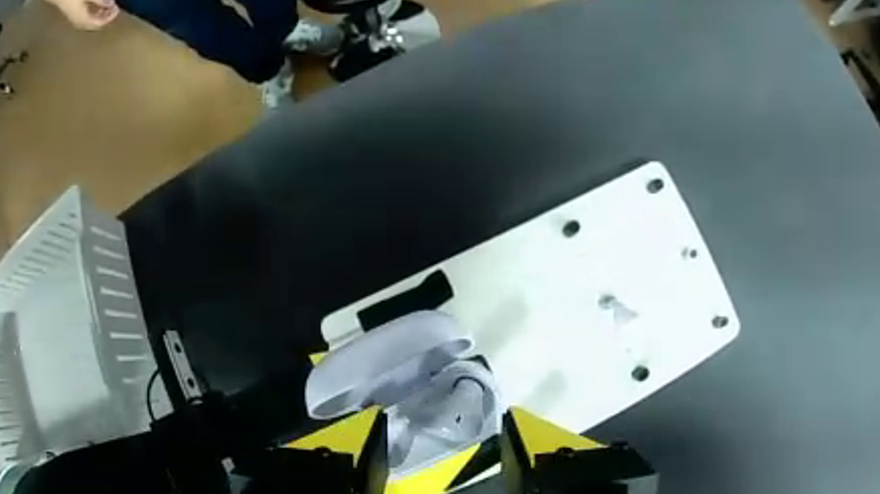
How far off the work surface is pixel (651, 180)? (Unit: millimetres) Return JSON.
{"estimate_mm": 16}
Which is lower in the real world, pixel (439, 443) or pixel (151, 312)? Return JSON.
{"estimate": "pixel (151, 312)"}
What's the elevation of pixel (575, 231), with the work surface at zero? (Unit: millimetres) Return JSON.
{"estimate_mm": 16}
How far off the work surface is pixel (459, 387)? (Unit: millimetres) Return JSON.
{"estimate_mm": 195}
